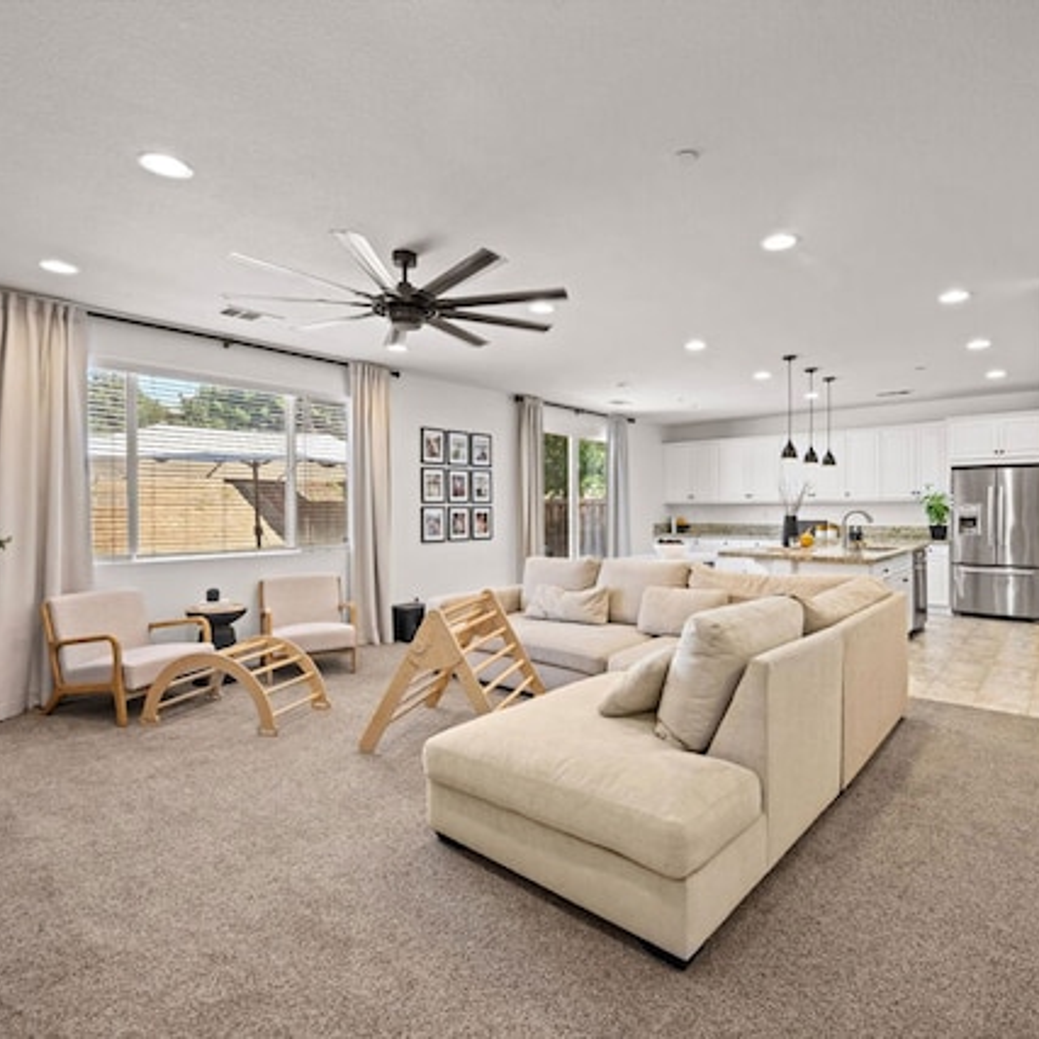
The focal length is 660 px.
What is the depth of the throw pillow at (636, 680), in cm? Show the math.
Edge pixels: (672, 643), (619, 718)
Actual span ≈ 33.3 cm
Span in the image = √((672 − 619)² + (718 − 643)²) = 92 px
Distance = focal length × actual span / span in the image = 660 × 33.3 / 92 = 238.9 cm
